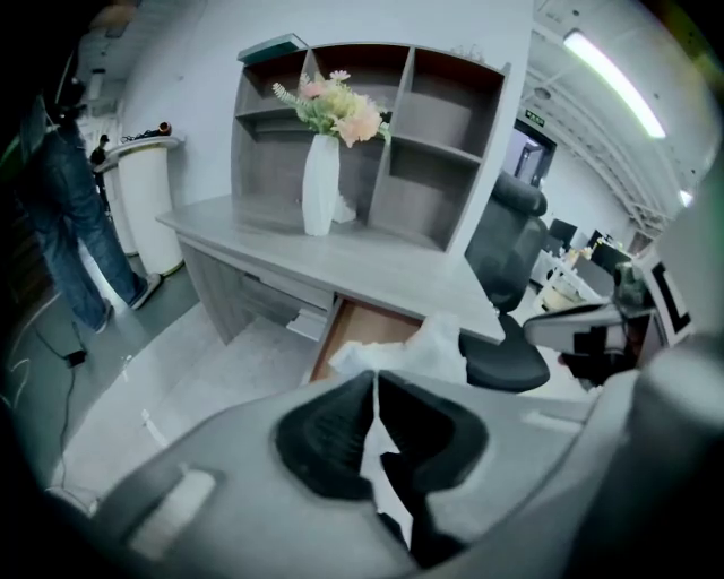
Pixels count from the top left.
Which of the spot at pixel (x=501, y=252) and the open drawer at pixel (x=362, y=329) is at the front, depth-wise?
That would be the open drawer at pixel (x=362, y=329).
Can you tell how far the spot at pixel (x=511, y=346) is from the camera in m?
I'd say 0.645 meters.
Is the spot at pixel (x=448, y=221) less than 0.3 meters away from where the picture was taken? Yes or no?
No
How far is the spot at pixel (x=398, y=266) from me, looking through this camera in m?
Around 0.364 meters.
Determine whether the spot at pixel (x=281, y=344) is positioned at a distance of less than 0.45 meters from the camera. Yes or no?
No
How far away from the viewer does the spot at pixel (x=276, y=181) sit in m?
I'd estimate 0.657 meters.
